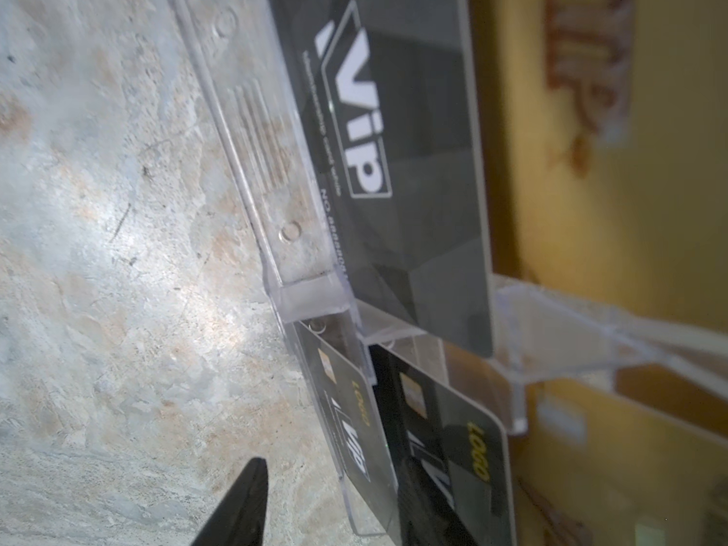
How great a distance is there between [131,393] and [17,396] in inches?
2.24

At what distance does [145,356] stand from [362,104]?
14.0 cm

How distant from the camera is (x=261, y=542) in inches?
3.15

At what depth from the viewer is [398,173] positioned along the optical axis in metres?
0.062

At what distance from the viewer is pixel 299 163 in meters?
0.118

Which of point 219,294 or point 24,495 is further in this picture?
point 24,495

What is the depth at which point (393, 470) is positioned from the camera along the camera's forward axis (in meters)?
0.103

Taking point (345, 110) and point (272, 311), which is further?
point (272, 311)

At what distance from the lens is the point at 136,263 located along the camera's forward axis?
0.405ft

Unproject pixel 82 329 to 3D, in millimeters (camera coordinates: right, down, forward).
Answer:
(-125, 23, 130)

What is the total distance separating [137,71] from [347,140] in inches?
3.49

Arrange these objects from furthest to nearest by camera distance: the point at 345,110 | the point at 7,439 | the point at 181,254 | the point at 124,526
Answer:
the point at 124,526 > the point at 7,439 > the point at 181,254 > the point at 345,110

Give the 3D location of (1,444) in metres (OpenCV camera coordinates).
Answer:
(-0.188, 0.083, 0.146)

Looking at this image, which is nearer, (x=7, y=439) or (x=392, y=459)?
(x=392, y=459)

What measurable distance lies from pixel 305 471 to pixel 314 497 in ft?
0.060

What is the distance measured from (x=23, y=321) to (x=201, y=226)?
0.094 m

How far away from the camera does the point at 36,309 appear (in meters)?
0.125

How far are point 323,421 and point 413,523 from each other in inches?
3.25

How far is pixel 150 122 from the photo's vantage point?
10.9 cm

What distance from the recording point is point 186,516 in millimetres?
170

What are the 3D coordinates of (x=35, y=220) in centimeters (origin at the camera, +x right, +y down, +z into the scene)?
(-12.8, -2.0, 11.4)

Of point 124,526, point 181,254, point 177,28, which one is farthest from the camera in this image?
point 124,526

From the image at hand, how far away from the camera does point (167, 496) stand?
165 millimetres
